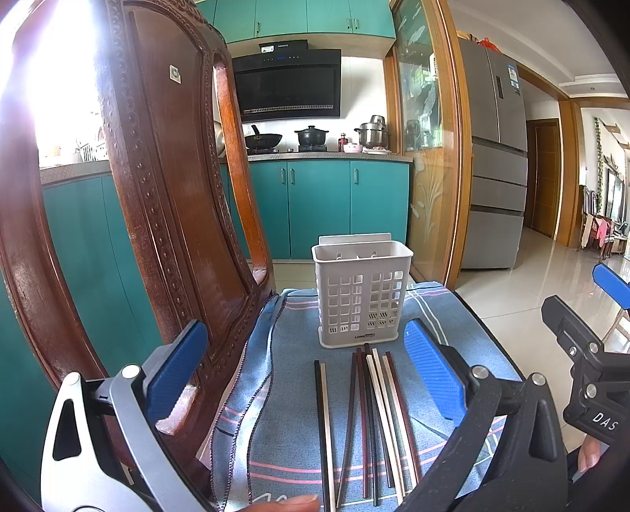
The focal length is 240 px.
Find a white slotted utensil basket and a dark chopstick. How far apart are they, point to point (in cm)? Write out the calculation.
White slotted utensil basket: pixel (362, 272), depth ≈ 38.8 cm
Dark chopstick: pixel (353, 370), depth ≈ 37.7 cm
Difference across the image ≈ 17.0 cm
Depth difference = 38.8 − 37.7 = 1.1 cm
Total distance = √(difference across the image² + depth difference²) = √(17.0² + 1.1²) = 17.0 cm
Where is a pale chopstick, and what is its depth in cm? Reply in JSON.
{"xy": [368, 356], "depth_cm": 39.8}
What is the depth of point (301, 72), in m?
1.578
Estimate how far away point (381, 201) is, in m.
1.708
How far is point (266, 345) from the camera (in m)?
0.436
